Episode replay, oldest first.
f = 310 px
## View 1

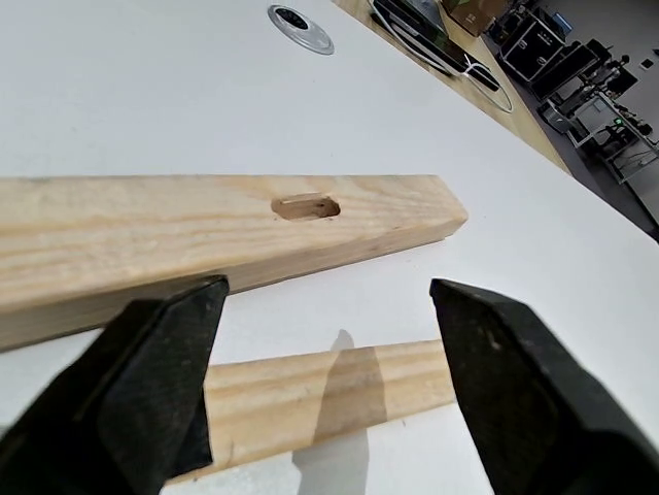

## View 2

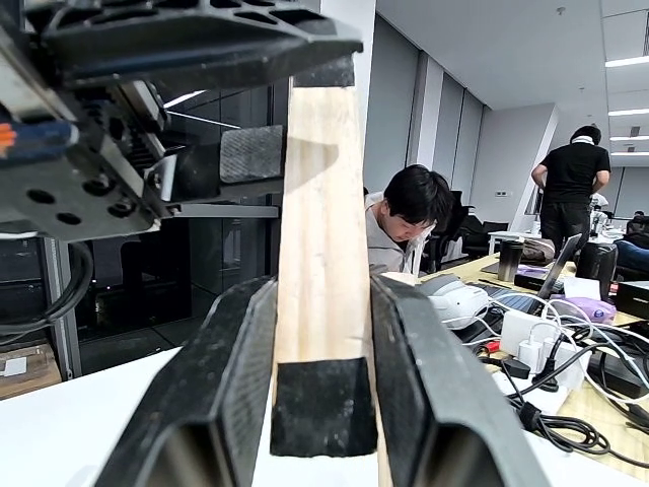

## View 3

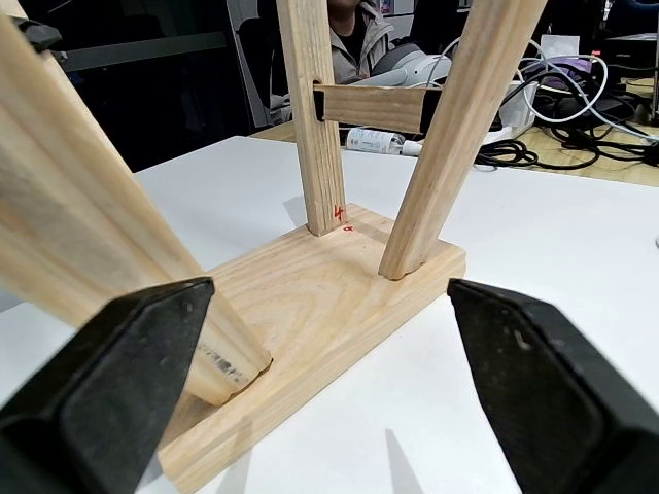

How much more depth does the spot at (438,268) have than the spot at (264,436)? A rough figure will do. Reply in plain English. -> 56 mm.
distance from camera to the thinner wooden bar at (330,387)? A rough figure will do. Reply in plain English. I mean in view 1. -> 105 mm from the camera.
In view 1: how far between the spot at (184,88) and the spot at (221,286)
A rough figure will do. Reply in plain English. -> Roughly 110 mm in a straight line.
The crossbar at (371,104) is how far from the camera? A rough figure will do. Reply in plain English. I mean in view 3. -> Depth: 200 mm.
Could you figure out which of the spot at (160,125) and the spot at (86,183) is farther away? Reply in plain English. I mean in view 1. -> The more distant is the spot at (160,125).
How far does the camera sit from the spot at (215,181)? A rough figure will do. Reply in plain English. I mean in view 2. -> That's 115 mm.
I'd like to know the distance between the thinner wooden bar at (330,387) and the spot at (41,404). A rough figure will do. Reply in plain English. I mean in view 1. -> ~75 mm
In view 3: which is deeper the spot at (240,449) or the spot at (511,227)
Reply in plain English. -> The spot at (511,227), by depth.
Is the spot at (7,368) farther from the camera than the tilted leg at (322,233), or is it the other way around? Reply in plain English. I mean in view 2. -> The spot at (7,368) is further away.
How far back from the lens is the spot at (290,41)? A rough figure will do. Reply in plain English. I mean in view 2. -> Maybe 73 mm.
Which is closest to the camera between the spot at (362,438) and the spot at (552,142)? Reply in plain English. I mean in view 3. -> The spot at (362,438), it seems.
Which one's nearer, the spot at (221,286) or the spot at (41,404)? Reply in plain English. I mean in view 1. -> The spot at (41,404), it seems.
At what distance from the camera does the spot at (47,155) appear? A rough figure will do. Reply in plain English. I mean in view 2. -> 70 mm or so.
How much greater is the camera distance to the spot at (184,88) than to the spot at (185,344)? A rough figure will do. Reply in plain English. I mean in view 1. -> The gap is 74 mm.
